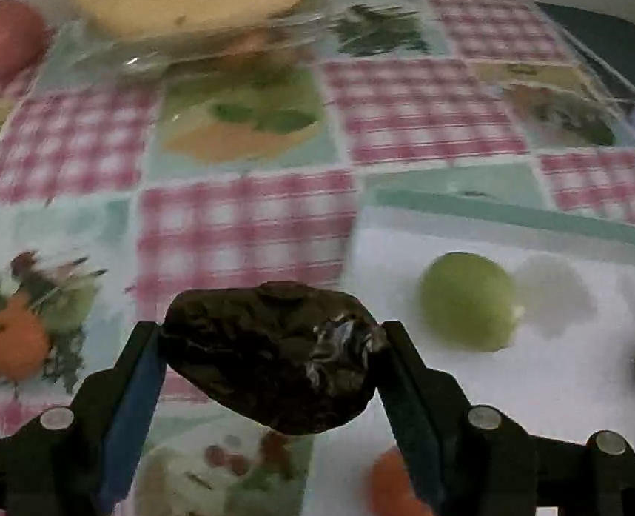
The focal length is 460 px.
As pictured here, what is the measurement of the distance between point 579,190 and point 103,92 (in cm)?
34.8

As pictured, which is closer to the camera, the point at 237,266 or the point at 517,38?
the point at 237,266

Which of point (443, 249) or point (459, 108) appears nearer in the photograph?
point (443, 249)

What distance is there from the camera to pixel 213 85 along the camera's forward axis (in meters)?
0.304

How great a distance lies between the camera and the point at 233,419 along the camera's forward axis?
0.189 m

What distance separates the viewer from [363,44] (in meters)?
0.344

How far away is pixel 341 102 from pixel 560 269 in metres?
0.177

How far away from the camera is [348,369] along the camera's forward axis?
3.93 inches

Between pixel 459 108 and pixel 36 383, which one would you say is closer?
pixel 36 383

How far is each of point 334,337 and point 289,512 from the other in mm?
114

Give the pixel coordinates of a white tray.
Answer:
(548, 226)

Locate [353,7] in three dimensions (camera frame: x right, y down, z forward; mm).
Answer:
(39, -232, 377)

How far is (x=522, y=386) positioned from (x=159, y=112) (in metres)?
0.277

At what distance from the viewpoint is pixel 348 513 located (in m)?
0.167

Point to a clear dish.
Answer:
[193,52]

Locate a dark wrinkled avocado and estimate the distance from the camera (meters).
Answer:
(274, 365), 0.098 meters

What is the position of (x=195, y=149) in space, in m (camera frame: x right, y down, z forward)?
(-0.074, -0.065, 0.264)

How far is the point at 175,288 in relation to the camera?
0.222m

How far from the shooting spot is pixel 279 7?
0.276 metres

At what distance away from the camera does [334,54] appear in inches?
13.15
